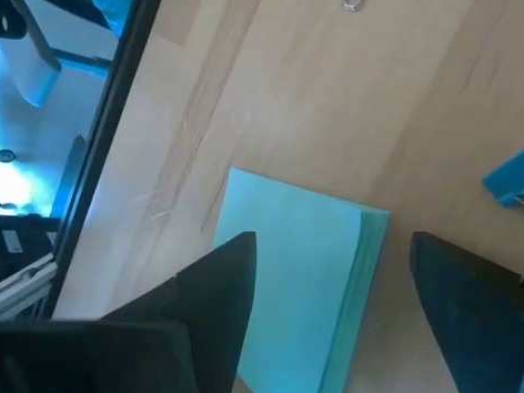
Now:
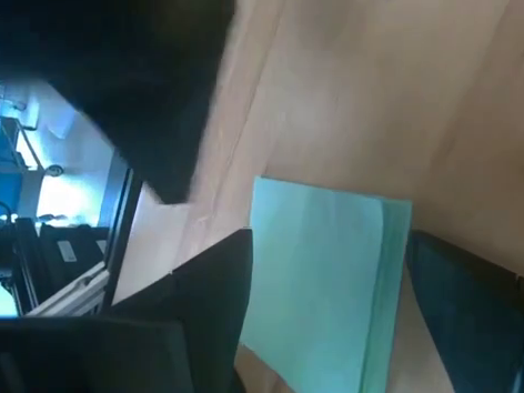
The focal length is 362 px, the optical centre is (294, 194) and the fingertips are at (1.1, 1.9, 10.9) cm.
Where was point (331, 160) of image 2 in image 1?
[293, 159]
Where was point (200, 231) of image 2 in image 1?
[157, 227]
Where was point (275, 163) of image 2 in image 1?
[240, 158]
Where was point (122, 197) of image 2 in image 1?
[78, 186]
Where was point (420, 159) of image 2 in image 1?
[377, 165]
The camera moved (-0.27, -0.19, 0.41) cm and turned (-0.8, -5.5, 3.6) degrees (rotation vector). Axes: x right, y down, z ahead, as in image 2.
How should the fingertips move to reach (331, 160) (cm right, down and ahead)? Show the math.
Same point in image 1: (293, 159)
Lens distortion: small
Without the rotation = (293, 159) rotated by (0.8, 5.5, -3.6) degrees = (325, 153)
Parallax in y = 153 − 160 = -7 px, too small to triangulate
Depth ≈ 14.1 cm
Right of the camera = (x − centre x) × depth ÷ focal length = (331 − 294) × 14.1 ÷ 362 = 1.4 cm
Down from the camera = (y − centre y) × depth ÷ focal length = (160 − 194) × 14.1 ÷ 362 = -1.3 cm
From the fingertips = (right, down, depth) − fingertips = (1.4, -1.3, 14.1) − (1.1, 1.9, 10.9) = (0.3, -3.2, 3.2) cm
Between the fingers? no
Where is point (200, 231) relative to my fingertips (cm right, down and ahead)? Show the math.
Same point in image 1: (157, 227)
Lens distortion: small
Without the rotation = (157, 227) rotated by (0.8, 5.5, -3.6) degrees = (198, 228)
Parallax in y = 228 − 231 = -3 px, too small to triangulate
Depth ≈ 20.4 cm
Right of the camera = (x − centre x) × depth ÷ focal length = (200 − 294) × 20.4 ÷ 362 = -5.3 cm
Down from the camera = (y − centre y) × depth ÷ focal length = (231 − 194) × 20.4 ÷ 362 = 2.1 cm
From the fingertips = (right, down, depth) − fingertips = (-5.3, 2.1, 20.4) − (1.1, 1.9, 10.9) = (-6.4, 0.2, 9.5) cm
Between the fingers? no
